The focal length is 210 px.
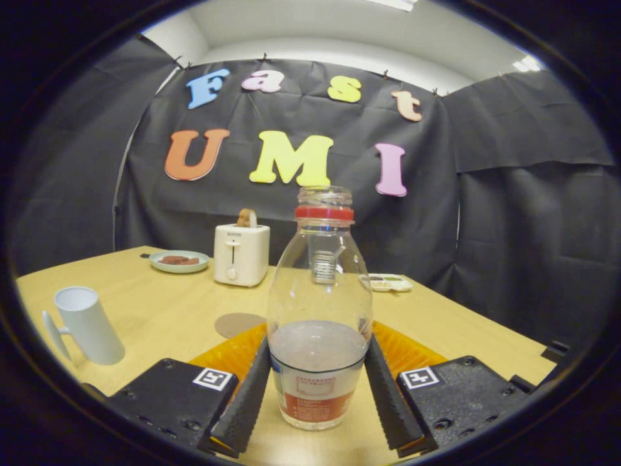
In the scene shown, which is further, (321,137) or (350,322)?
(321,137)

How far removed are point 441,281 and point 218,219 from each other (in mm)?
1133

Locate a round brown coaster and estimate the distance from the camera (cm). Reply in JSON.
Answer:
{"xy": [239, 323], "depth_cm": 31.6}

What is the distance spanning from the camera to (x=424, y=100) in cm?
96.9

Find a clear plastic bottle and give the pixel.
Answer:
(319,304)

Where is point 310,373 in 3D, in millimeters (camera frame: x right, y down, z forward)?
(-1, 83, 87)

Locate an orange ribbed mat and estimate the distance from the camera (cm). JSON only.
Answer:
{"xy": [408, 349], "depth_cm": 9.0}

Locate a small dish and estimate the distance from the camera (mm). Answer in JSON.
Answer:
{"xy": [389, 282], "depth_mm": 577}

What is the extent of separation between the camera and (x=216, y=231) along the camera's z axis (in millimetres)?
484

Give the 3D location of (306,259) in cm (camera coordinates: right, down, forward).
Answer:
(-0.2, 1.4, 10.2)

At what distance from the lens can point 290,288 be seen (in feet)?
0.330

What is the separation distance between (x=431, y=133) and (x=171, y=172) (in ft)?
4.543

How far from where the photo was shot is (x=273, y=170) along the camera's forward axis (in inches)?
33.73

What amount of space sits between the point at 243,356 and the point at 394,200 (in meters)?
0.954

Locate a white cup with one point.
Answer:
[85,323]

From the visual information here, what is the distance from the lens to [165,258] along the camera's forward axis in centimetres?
56.3

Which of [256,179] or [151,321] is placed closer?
[151,321]

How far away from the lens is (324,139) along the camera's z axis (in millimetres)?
891

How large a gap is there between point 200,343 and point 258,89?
124.1 centimetres

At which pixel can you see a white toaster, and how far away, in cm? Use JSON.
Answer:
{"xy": [241, 254], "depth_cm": 48.5}

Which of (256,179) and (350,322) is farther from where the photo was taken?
(256,179)

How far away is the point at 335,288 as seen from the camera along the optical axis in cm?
9.7

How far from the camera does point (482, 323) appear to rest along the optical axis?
30.7 centimetres
